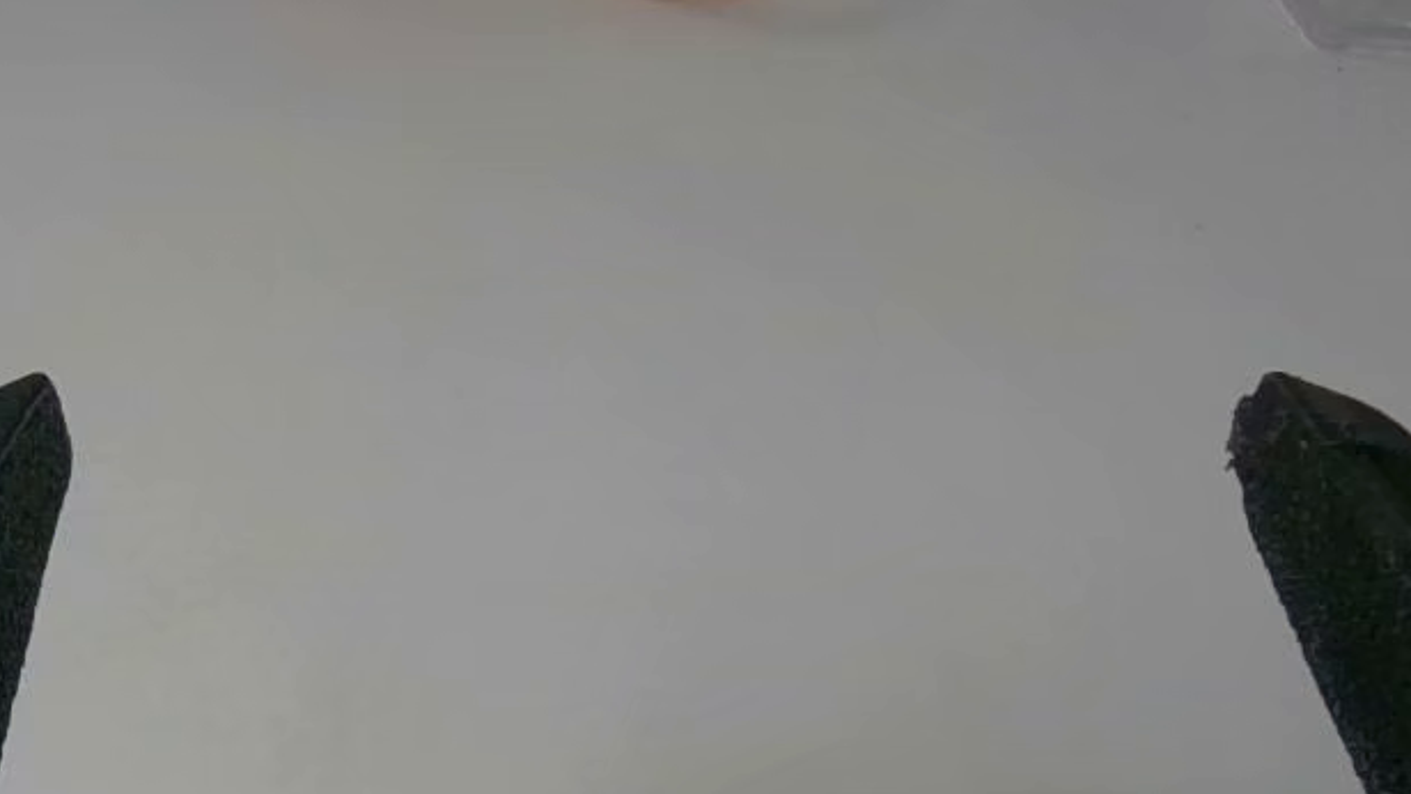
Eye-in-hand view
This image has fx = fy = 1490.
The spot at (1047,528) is 0.0 cm above the work surface.
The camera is 21.4 cm above the work surface.
